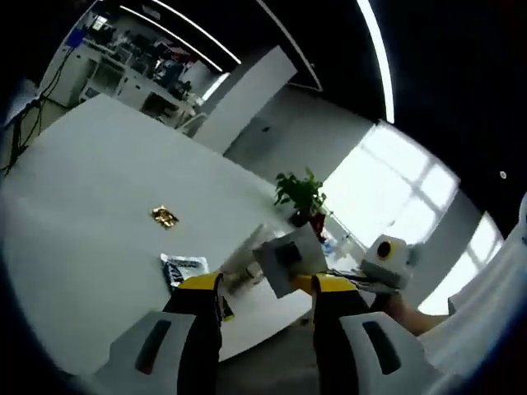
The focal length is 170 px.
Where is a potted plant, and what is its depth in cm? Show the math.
Location: (302, 192)
Endpoints: (275, 201), (323, 203)
Span in the image = √((323 − 275)² + (203 − 201)²) = 48 px
Real span ≈ 32.8 cm
Depth = focal length × real span ÷ span in the image = 170 × 32.8 ÷ 48 = 116.2 cm
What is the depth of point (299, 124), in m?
3.123
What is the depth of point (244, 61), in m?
2.511
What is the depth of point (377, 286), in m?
0.164
